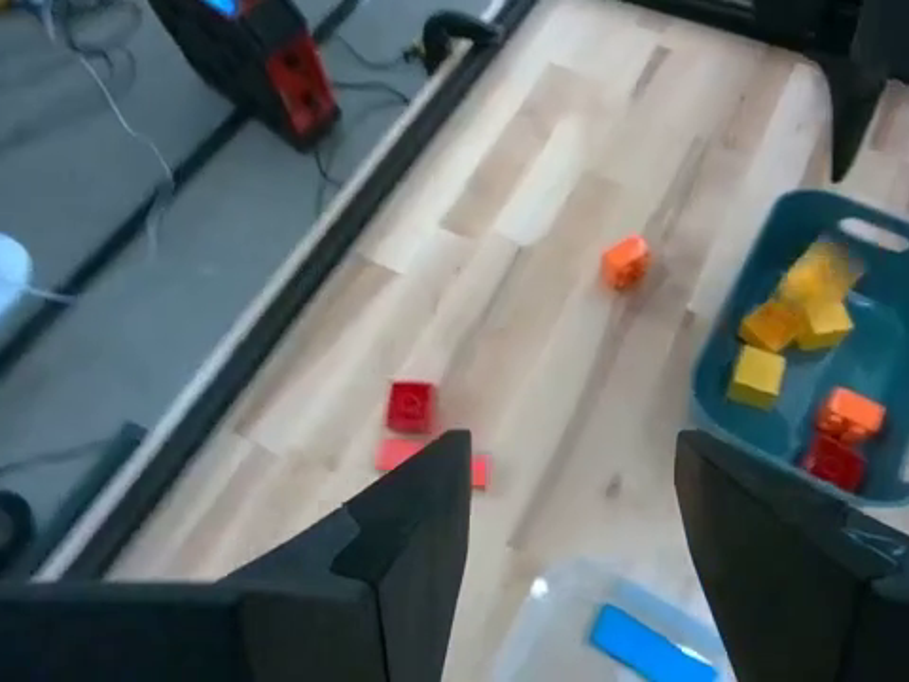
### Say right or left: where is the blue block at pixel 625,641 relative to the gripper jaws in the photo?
Right.

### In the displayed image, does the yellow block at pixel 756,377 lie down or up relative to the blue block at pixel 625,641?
Up.

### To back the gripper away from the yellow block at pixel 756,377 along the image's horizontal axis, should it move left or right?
Left.

